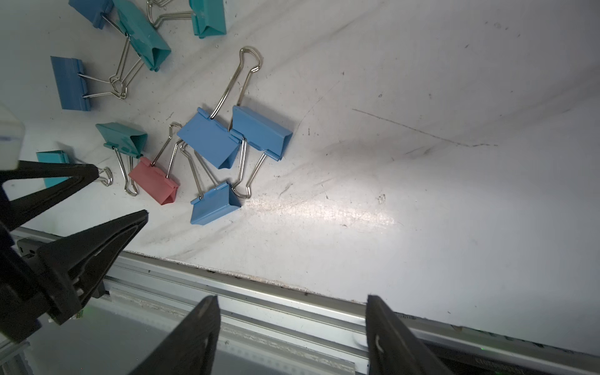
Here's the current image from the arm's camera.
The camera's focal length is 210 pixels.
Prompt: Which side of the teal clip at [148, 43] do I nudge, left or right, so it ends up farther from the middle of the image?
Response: right

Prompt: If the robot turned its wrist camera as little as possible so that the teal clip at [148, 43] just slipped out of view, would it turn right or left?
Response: right

